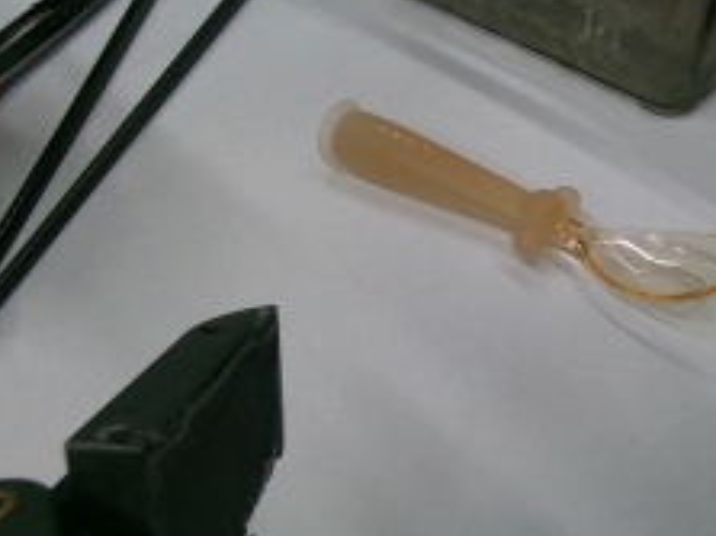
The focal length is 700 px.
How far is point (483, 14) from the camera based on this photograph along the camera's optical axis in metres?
0.26

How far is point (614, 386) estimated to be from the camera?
0.15m

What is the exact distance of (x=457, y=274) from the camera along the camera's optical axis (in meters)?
0.19

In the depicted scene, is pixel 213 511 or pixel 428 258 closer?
pixel 213 511

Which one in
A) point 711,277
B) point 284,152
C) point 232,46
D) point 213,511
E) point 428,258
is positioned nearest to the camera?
point 213,511

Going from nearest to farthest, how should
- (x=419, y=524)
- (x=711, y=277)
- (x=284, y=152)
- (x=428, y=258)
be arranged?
1. (x=419, y=524)
2. (x=711, y=277)
3. (x=428, y=258)
4. (x=284, y=152)

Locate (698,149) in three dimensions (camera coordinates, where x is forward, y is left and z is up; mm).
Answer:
(203, -104, 37)

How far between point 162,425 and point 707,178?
180 mm

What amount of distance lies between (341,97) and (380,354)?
11.3 cm

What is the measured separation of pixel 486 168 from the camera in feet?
0.65

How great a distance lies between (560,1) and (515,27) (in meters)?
0.03

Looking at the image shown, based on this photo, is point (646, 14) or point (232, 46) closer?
point (646, 14)

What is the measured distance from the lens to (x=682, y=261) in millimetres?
174

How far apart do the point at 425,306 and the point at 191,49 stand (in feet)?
0.55

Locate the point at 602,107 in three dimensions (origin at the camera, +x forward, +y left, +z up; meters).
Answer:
(0.225, -0.081, 0.054)

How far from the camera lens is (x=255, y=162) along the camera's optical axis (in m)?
0.24

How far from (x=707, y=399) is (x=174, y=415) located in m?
0.12

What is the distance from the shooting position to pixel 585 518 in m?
0.14

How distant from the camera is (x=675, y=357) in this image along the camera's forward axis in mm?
156

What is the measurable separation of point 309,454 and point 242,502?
0.08 metres

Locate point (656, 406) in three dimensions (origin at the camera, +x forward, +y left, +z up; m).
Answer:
(0.148, -0.067, -0.031)

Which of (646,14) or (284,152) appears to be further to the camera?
(284,152)

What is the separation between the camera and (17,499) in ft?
0.22
